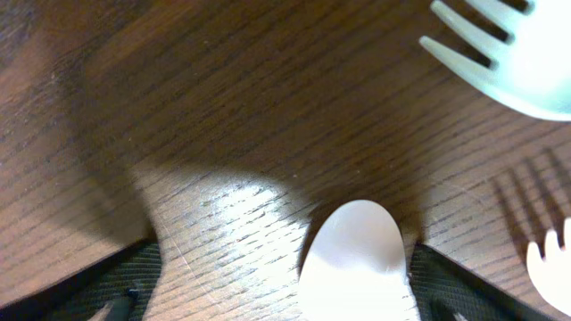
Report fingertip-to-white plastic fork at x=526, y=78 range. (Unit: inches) 3.3 inches
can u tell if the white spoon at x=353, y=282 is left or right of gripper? right
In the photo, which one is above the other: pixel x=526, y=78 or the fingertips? pixel x=526, y=78
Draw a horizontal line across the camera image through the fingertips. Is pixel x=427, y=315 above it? no
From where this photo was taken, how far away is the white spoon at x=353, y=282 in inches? 3.9 inches
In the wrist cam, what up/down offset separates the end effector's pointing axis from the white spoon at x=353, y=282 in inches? down 0.4 inches
